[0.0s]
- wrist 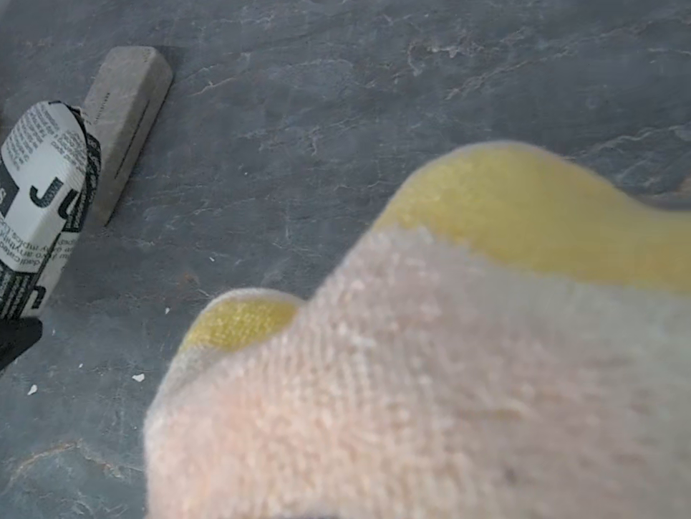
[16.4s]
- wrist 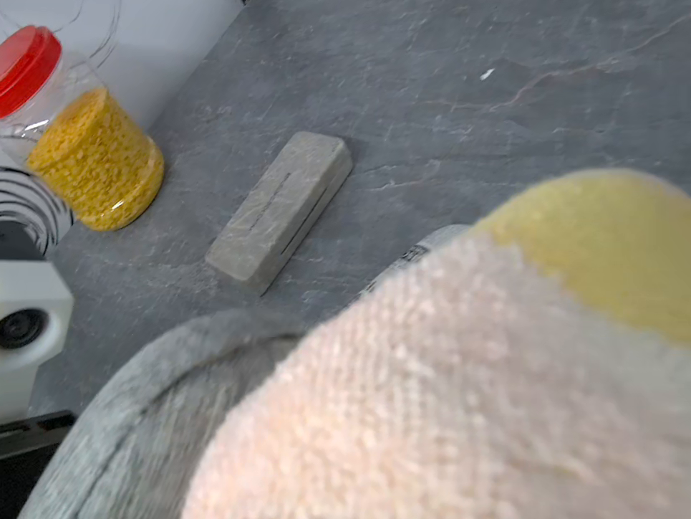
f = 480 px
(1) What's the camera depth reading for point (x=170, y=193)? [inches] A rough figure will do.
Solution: 23 inches
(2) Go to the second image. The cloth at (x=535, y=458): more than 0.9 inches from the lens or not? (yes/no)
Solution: yes
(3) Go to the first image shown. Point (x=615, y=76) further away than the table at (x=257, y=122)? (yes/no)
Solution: no
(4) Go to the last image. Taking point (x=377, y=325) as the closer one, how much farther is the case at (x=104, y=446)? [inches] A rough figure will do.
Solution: 1 inch
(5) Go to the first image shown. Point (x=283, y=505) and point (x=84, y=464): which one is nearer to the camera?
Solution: point (x=283, y=505)
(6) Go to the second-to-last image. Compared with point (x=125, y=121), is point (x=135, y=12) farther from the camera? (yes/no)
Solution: yes
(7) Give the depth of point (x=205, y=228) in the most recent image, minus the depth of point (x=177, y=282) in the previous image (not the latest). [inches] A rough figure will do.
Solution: 6 inches
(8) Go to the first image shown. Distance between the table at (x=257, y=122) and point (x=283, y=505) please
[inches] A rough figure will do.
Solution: 15 inches
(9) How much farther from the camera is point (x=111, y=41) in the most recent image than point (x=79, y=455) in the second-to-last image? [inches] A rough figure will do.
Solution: 13 inches
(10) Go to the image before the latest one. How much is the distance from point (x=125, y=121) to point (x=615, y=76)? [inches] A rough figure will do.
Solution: 14 inches
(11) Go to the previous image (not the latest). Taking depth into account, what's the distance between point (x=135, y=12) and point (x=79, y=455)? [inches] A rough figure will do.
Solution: 17 inches
